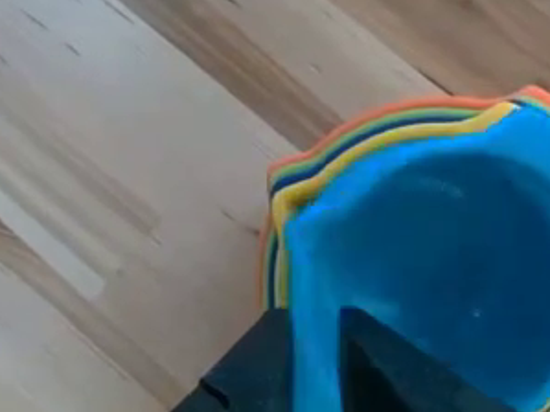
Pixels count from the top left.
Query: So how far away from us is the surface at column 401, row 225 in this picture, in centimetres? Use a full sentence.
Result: The surface at column 401, row 225 appears at a camera distance of 14.0 centimetres.
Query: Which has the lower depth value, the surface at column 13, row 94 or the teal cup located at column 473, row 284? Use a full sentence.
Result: From the camera's viewpoint, the closer of the surface at column 13, row 94 and the teal cup located at column 473, row 284 is the teal cup located at column 473, row 284.
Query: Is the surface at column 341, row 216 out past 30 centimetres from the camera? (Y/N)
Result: N.
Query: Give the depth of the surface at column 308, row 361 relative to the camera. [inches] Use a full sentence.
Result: The distance from the camera to the surface at column 308, row 361 is 5.2 inches.
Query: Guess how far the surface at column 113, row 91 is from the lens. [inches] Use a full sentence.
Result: The camera sees the surface at column 113, row 91 at a depth of 8.2 inches.
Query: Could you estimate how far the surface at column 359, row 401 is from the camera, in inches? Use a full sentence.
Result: Measured from the camera, the surface at column 359, row 401 is 3.4 inches away.
